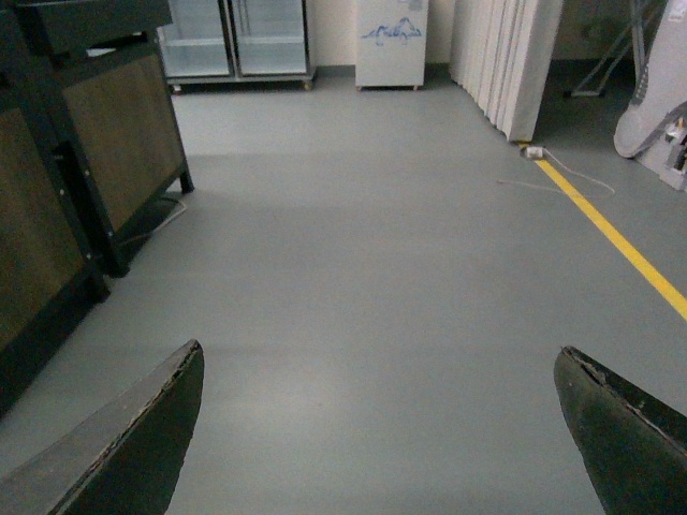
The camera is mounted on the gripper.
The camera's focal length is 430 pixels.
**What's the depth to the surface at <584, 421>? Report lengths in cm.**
It's 9 cm away.

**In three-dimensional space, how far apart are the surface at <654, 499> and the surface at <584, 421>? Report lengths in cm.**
It's about 2 cm.

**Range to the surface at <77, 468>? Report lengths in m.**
Maybe 0.06 m.

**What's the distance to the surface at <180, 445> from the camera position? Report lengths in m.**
The depth is 0.09 m.

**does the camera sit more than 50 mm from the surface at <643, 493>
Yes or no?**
Yes.

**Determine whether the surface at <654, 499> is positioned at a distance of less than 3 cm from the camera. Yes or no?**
No.

